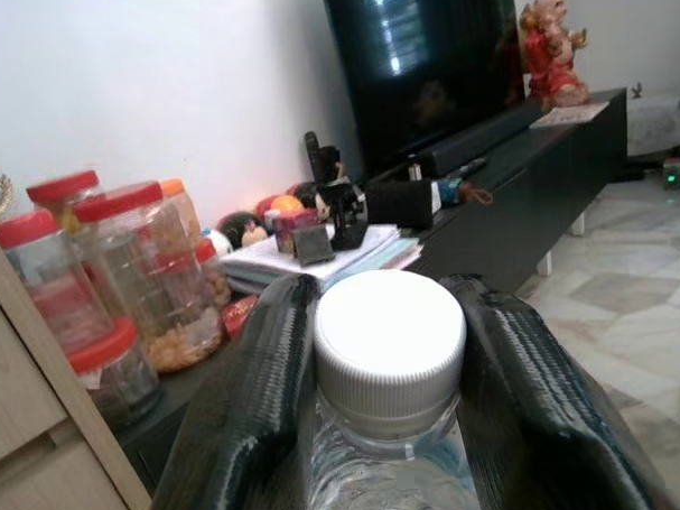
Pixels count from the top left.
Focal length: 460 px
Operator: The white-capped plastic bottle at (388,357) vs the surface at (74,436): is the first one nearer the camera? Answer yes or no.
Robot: Yes.
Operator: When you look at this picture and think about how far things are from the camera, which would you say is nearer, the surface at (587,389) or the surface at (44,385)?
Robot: The surface at (587,389) is in front.
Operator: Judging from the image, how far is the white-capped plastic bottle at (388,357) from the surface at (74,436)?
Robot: 353 millimetres
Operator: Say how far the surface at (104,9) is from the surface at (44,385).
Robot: Just about 785 millimetres.
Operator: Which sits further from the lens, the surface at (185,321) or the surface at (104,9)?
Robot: the surface at (104,9)
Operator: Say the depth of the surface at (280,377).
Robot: Close to 62 millimetres.
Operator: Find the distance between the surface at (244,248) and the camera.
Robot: I'd say 916 millimetres.
